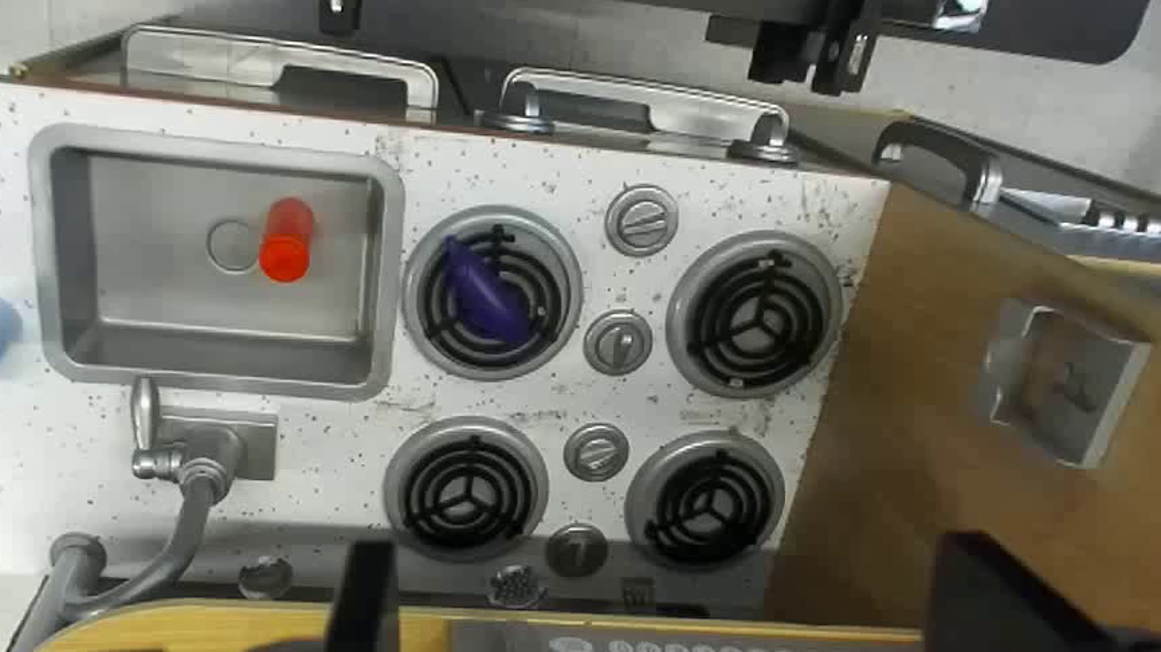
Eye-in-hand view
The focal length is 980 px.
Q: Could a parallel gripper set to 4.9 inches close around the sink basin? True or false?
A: False
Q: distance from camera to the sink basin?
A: 30.1 inches
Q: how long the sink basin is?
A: 9.7 inches
